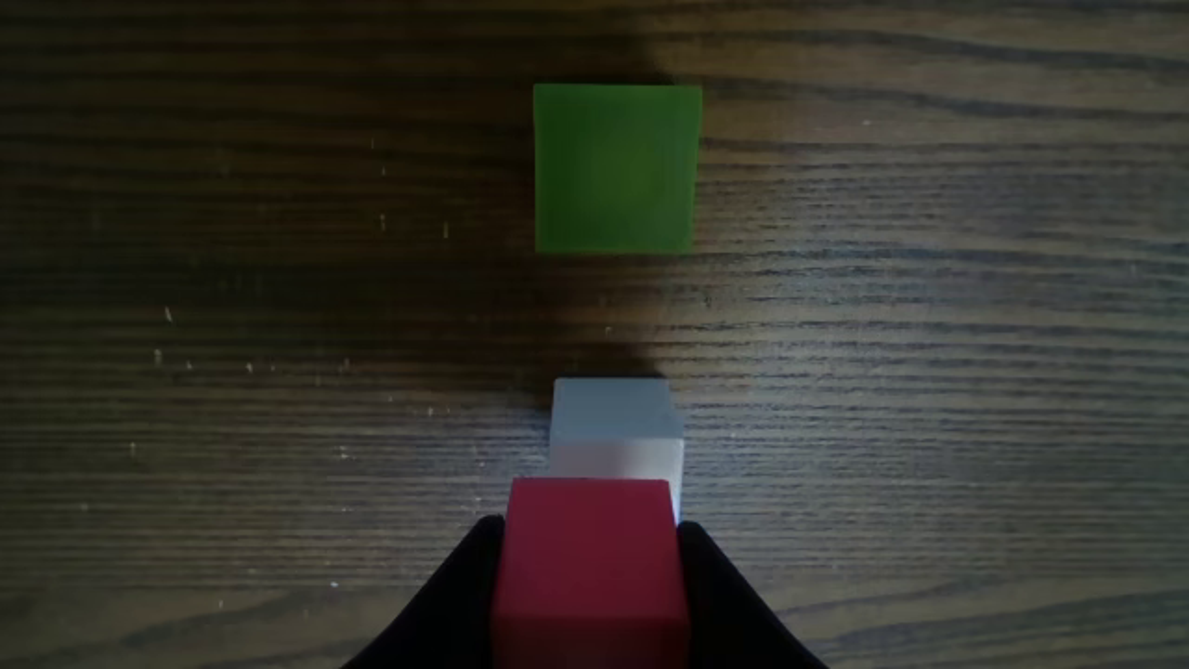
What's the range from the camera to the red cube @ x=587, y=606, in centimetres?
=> Somewhere near 7.7 centimeters.
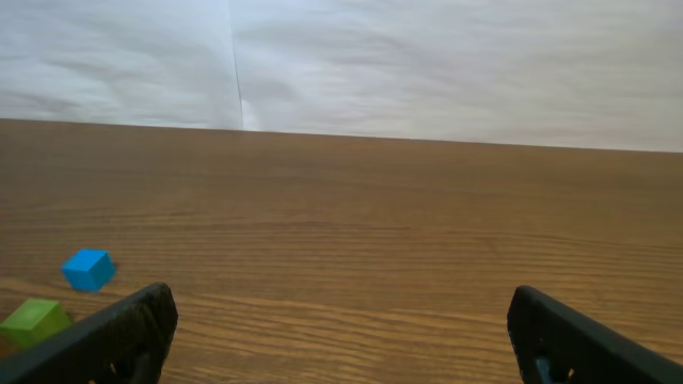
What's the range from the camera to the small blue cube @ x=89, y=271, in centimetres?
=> Somewhere near 30.9 centimeters.
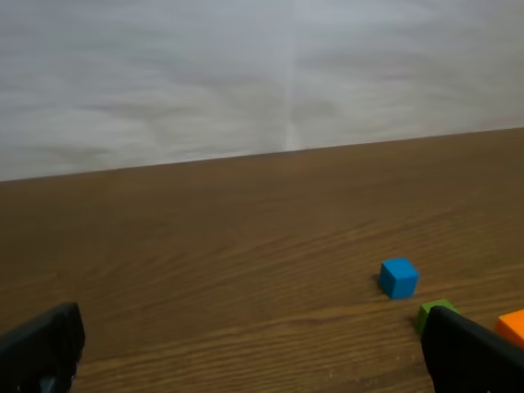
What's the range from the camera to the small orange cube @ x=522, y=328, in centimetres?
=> Somewhere near 18.9 centimeters.
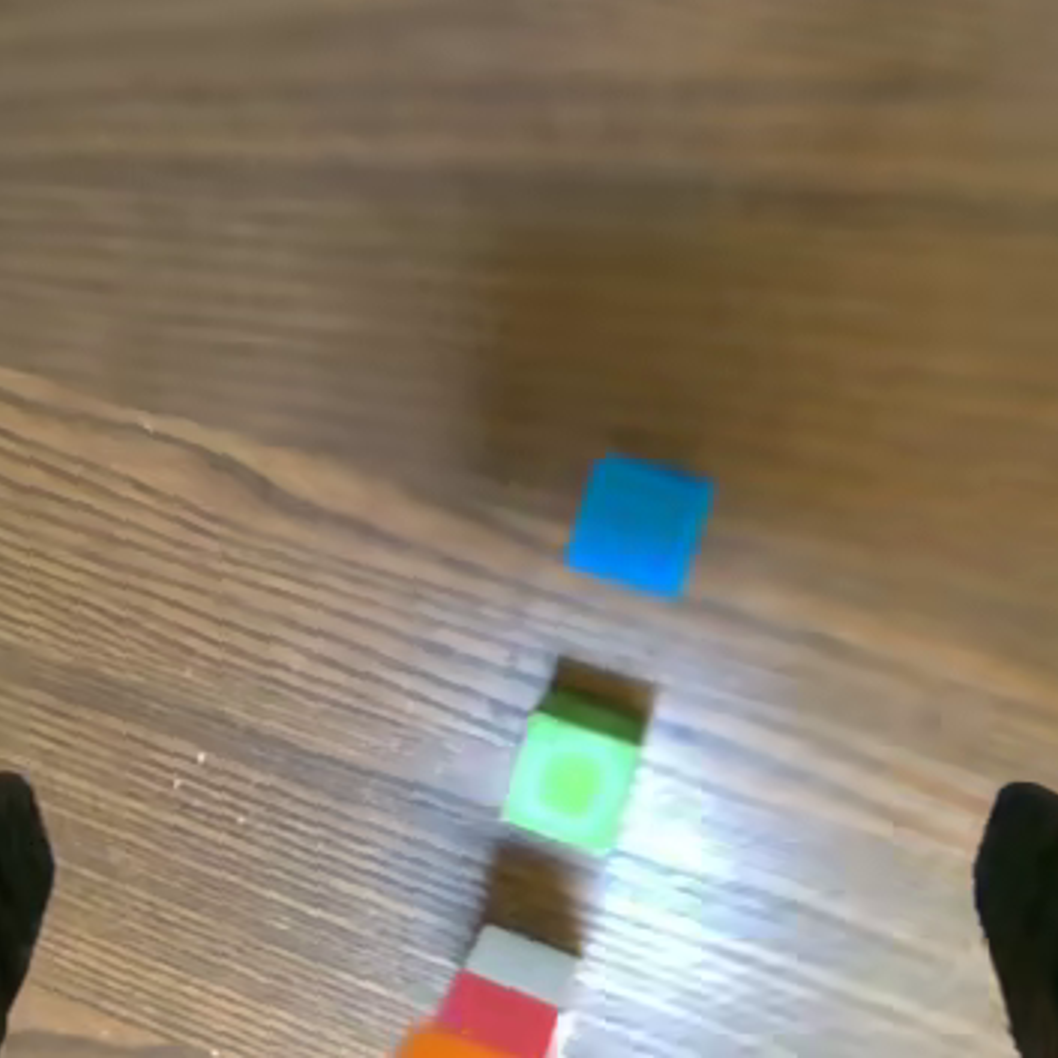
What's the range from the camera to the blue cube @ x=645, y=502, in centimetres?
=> Somewhere near 21.9 centimeters.
